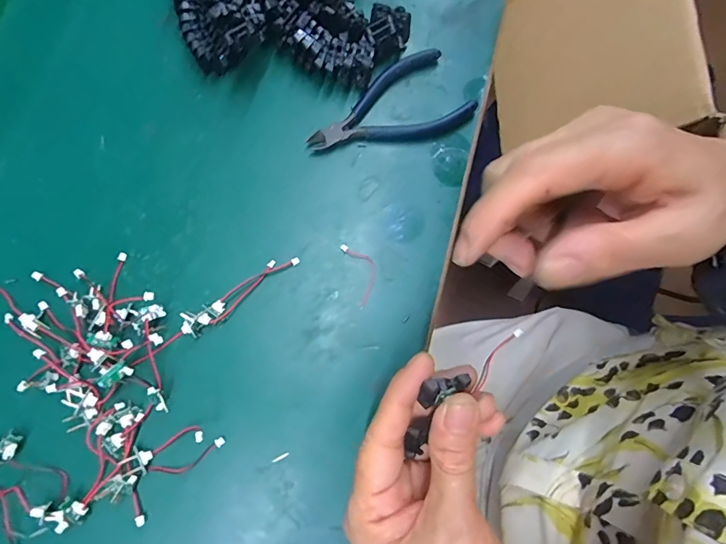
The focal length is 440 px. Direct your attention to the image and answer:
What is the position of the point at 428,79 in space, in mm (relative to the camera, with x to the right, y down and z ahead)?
(49, -143, 326)

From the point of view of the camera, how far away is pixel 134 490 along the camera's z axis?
0.798 feet

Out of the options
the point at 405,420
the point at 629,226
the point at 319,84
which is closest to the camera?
the point at 629,226

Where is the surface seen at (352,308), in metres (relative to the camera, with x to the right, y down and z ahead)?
(-0.006, 0.023, 0.279)

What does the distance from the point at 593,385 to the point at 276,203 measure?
0.918 ft

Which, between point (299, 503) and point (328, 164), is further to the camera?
point (328, 164)

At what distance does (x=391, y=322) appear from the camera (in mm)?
279

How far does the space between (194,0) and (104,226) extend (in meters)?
0.167

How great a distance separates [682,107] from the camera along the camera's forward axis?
1.174 feet

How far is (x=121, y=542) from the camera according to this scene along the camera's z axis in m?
0.237

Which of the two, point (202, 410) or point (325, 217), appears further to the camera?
point (325, 217)

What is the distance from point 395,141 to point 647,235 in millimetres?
181

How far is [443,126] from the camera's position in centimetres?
31.0

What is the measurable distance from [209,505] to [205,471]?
0.018 metres

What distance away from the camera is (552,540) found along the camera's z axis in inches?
12.16

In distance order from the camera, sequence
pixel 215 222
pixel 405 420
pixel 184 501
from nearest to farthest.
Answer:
pixel 405 420, pixel 184 501, pixel 215 222

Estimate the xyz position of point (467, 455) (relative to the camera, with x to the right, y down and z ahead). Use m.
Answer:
(0.047, 0.083, 0.200)

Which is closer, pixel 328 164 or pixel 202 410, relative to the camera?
pixel 202 410

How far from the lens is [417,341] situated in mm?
276

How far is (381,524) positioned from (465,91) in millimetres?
288

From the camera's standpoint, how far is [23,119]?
30.1cm

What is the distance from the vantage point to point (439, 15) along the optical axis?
13.32 inches

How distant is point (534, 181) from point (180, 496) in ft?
0.798
